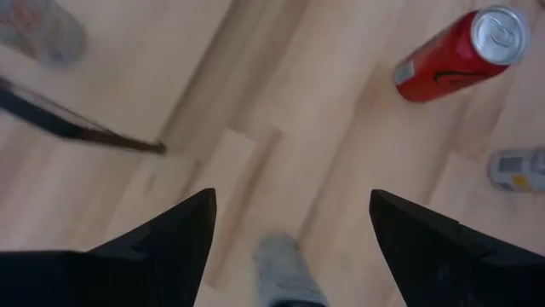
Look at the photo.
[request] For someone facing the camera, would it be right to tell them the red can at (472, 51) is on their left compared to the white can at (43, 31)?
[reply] yes
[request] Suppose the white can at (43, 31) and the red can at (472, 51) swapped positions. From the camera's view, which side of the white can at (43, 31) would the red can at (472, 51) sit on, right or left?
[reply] left
